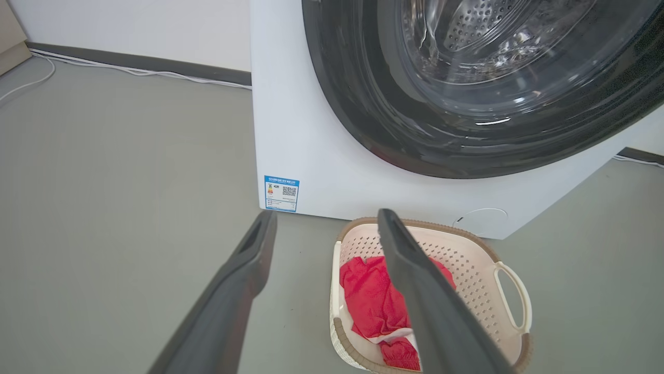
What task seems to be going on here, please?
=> Doing the laundry
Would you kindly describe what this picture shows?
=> A two-fingered gripper is held above a grey floor, near a white front-loading machine with its round door open and a light basket holding red and white fabric.
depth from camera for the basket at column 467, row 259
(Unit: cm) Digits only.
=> 52.6
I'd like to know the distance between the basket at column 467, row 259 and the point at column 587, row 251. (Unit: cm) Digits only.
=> 57.9
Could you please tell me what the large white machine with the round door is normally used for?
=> It is normally used for washing clothes and other fabrics.
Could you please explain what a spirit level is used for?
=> It is used to check whether a surface is perfectly horizontal or vertical.
